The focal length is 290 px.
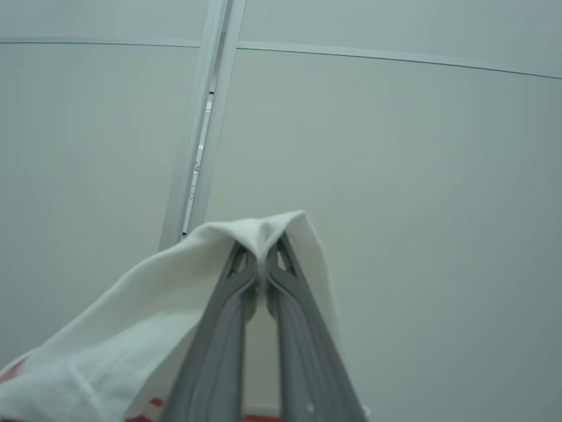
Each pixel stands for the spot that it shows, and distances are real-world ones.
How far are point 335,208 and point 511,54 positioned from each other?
0.447 m

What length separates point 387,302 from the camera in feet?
1.762

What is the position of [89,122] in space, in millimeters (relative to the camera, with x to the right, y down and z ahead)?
(-388, -181, 542)

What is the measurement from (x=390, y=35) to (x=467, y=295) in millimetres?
504

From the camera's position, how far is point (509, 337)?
0.531m

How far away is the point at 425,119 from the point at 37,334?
0.856 metres

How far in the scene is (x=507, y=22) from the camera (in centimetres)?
56.2

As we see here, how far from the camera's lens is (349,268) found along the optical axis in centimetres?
54.3

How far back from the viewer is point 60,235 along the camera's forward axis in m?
0.537

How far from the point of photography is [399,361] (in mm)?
520

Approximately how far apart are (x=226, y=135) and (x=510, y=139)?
53.1 cm

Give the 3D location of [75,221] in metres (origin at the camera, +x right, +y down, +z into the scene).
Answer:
(-0.416, 0.023, 0.541)

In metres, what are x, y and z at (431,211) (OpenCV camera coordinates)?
(0.272, 0.001, 0.556)

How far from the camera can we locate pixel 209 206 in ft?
1.807

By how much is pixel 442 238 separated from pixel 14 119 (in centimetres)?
88.5

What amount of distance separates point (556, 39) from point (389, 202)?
440 millimetres

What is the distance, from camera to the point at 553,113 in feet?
1.879

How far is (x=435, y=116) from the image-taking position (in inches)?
22.44
